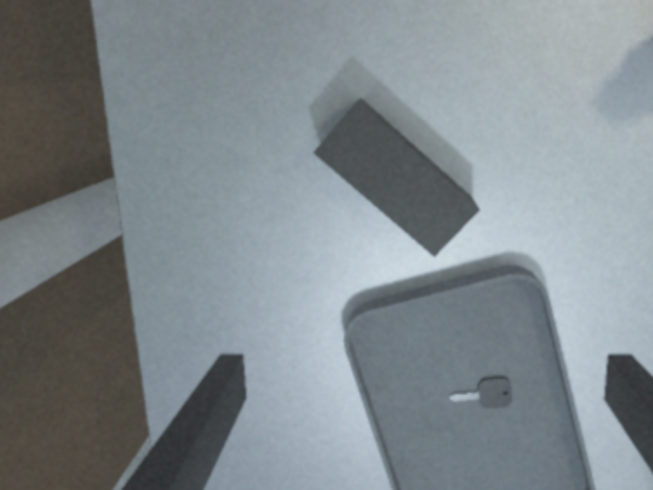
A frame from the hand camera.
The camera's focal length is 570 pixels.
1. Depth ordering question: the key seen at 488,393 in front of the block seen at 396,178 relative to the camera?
no
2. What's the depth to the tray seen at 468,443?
about 43.4 cm
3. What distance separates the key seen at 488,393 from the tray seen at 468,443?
about 4.7 cm
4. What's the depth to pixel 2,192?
about 77.4 cm
